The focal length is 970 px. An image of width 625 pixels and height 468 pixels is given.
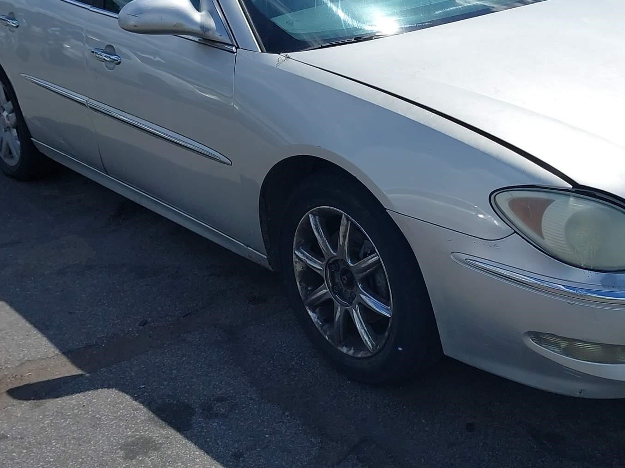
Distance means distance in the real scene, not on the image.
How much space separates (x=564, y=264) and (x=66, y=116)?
116 inches

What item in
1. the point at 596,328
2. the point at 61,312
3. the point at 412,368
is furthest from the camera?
the point at 61,312

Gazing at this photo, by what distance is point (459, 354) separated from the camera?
2.96 meters

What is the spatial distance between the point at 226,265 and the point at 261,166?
1.08m

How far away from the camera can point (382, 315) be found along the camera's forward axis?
10.4ft

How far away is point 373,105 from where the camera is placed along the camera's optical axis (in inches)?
119

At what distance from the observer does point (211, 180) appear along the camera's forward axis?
12.5 feet

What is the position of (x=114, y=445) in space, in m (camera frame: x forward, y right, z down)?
(3.20, -0.63, 0.67)

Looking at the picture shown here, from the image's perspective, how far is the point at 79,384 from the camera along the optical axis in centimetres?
358

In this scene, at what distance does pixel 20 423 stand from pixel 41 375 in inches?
12.7

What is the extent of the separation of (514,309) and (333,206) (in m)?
0.74

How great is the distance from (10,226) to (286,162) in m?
2.27

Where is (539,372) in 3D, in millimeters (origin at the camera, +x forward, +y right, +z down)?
(2776, 650, 396)

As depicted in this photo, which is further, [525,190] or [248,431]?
[248,431]

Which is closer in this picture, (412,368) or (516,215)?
(516,215)

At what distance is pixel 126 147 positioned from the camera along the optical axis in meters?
4.31

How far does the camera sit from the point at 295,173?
135 inches

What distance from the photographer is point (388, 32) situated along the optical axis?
11.7 feet

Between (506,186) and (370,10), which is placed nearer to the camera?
(506,186)

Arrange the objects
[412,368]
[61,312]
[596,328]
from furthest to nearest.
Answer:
[61,312] > [412,368] > [596,328]

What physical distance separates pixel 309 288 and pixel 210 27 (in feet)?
3.33

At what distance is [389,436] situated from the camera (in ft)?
10.2

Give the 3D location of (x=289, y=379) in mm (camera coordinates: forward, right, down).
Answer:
(3486, -80, 512)
